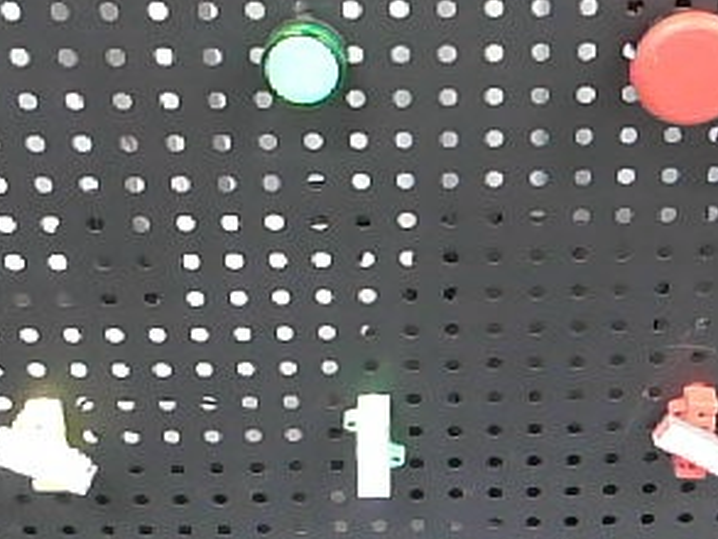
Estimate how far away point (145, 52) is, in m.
0.403
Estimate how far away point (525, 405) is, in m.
0.474
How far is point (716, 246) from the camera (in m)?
0.443
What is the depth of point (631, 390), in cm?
47.1
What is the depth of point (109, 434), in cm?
47.6
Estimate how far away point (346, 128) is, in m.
0.418
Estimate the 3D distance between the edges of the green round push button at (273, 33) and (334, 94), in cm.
2.8
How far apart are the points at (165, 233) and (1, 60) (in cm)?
8.0
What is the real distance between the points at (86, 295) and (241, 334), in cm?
5.8
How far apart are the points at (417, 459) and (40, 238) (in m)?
0.166
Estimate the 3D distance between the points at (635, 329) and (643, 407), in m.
0.036
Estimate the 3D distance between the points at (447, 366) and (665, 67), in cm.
14.9
